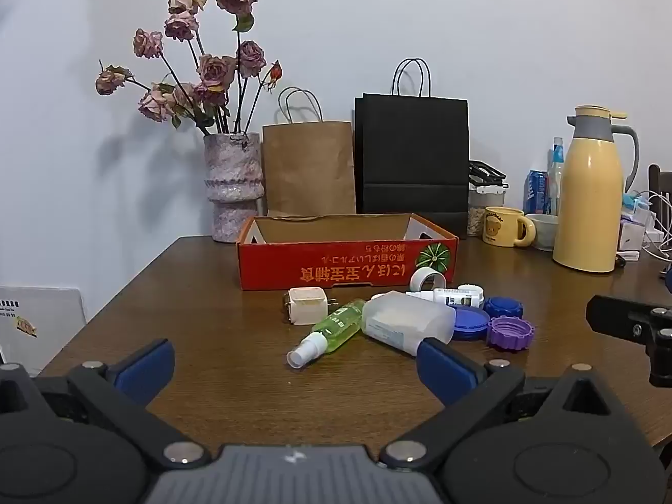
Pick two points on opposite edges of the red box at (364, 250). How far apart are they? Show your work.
Physical size ≈ 32.6 cm
Opposite edges: (238, 254), (457, 248)
Apparent size = √((457 - 238)² + (254 - 248)²) = 219 px
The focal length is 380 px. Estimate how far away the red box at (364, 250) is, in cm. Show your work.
Depth = focal length · physical size / apparent size = 380 · 32.6 / 219 = 56.6 cm
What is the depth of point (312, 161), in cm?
84.4
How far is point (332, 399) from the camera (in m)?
0.299
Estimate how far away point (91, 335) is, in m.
0.406
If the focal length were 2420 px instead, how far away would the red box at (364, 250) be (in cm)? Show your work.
Depth = focal length · physical size / apparent size = 2420 · 32.6 / 219 = 360.2 cm
